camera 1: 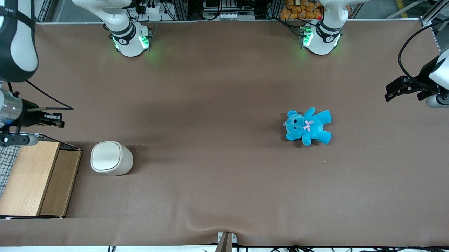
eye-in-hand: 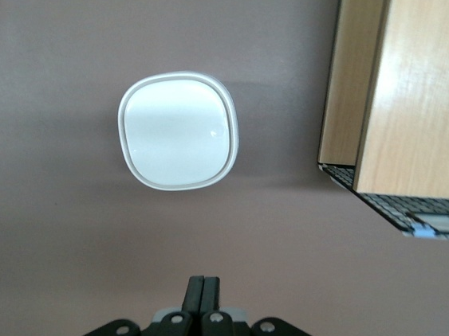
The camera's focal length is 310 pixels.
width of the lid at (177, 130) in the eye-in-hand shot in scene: 133mm
